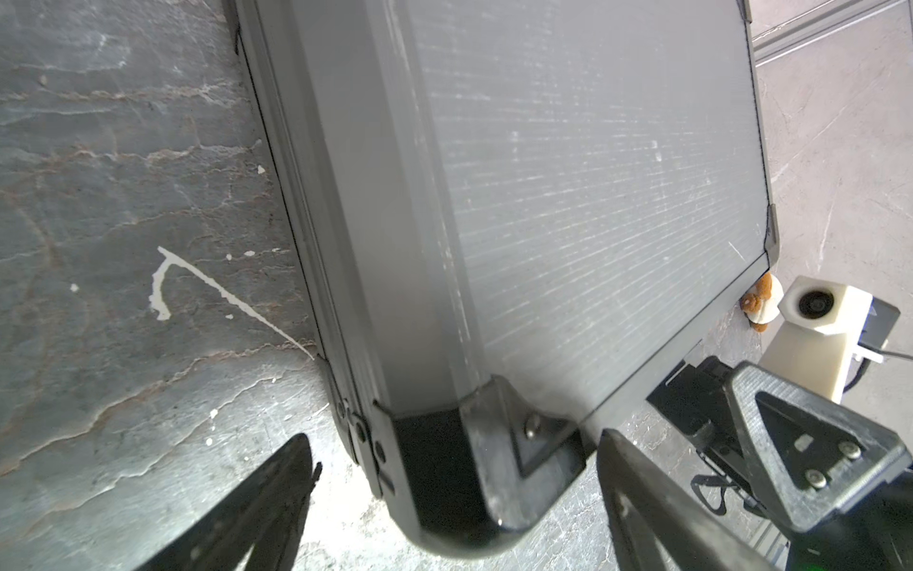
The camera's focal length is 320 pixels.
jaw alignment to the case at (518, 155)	right 0.017 metres, up 0.077 metres
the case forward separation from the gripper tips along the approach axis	0.026 metres
